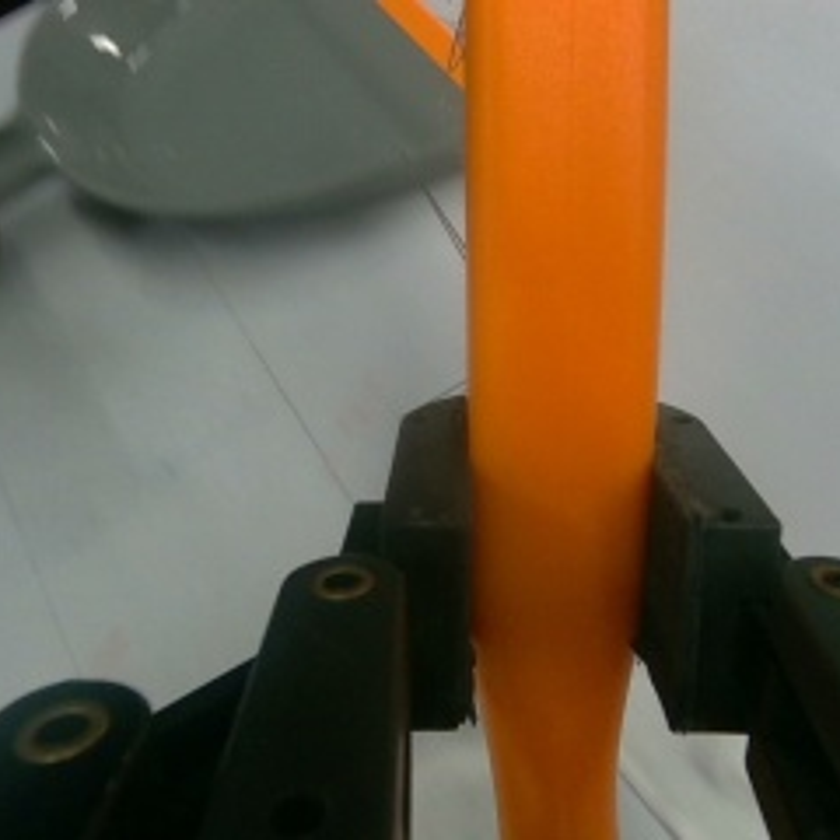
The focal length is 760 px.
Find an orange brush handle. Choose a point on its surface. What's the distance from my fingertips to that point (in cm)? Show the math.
Where the fingertips would meet: pixel (538, 463), depth ≈ 11.2 cm
Orange brush handle: pixel (565, 57), depth ≈ 7.8 cm
Ahead = object depth - fingertip depth = 7.8 - 11.2 = -3.4 cm
Right of the fingertips ≈ 0.0 cm
Down from the fingertips ≈ -4.4 cm
Distance = √(ahead² + right² + down²) = √((-3.4)² + 0.0² + (-4.4)²) = 5.6 cm
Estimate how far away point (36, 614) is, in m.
0.227
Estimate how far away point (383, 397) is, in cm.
23.8
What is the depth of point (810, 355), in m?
0.222
